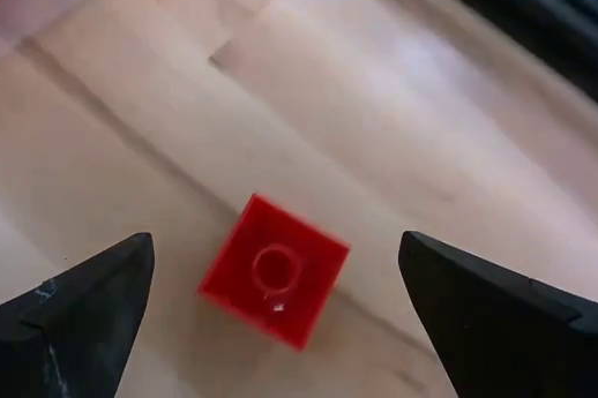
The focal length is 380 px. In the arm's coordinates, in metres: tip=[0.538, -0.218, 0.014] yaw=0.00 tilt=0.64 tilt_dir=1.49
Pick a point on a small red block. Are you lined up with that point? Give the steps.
Small red block: at (275, 269)
Where the gripper would land if it went straight down: (286, 251)
Gap right in the picture ≈ -0.003 m
Gap up in the picture ≈ -0.005 m
Picture right, in the arm's axes = (cos(yaw), sin(yaw)) = (cos(0.00), sin(0.00)) = (1.000, 0.000)
Picture up, in the arm's axes = (-sin(yaw), cos(yaw)) = (0.000, 1.000)
Move = gap right × picture right + gap up × picture up = -0.003 × (1.000, 0.000) + (-0.005) × (0.000, 1.000) = (-0.003, -0.005) m
Goal = tip + move = (0.538, -0.218) + (-0.003, -0.005) = (0.535, -0.223) m
Length of the move = √((-0.003)² + (-0.005)²) = 0.006 m
Lined up (within 0.02 m)? 0.006 < 0.02, so yes
